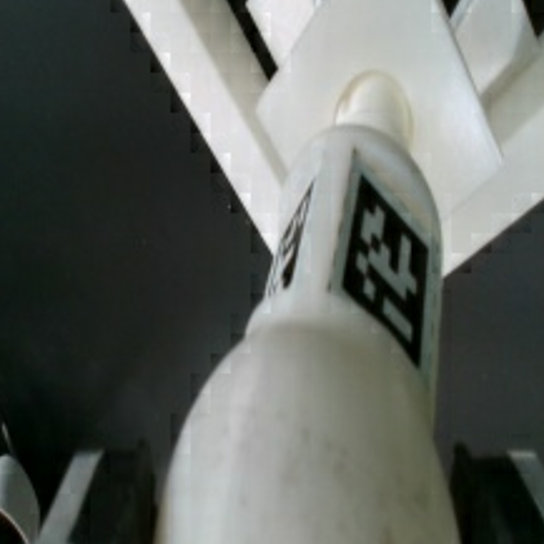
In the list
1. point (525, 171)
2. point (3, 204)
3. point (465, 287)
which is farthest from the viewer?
point (3, 204)

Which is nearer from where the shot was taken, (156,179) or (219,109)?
(219,109)

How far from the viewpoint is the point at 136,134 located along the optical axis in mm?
232

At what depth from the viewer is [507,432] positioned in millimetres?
236

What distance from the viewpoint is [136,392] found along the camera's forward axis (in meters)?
0.32

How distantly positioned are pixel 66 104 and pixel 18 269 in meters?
0.11

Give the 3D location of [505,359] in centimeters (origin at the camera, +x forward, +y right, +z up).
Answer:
(21.8, 12.8, -2.7)

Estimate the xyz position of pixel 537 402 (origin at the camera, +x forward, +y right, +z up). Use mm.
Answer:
(222, 149, -41)

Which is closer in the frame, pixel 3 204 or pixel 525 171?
pixel 525 171

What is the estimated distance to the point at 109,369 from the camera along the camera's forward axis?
32.2 cm

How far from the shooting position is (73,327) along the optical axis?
0.31 m

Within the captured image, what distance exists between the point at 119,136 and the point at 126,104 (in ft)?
0.05

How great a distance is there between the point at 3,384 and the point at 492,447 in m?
0.41

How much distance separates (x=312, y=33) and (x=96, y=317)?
23.3cm

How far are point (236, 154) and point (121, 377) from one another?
0.658ft

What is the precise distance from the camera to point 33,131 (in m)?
0.25

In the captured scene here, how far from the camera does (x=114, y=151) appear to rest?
24.1cm

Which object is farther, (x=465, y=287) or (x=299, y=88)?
(x=465, y=287)

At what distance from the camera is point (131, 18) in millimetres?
206

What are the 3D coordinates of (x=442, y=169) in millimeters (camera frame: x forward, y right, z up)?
(139, 60, 20)

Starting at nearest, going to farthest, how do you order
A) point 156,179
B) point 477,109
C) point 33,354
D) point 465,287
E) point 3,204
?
point 477,109 → point 465,287 → point 156,179 → point 3,204 → point 33,354

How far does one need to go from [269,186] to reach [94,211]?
5.79 inches

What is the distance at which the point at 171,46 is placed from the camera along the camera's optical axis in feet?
0.52
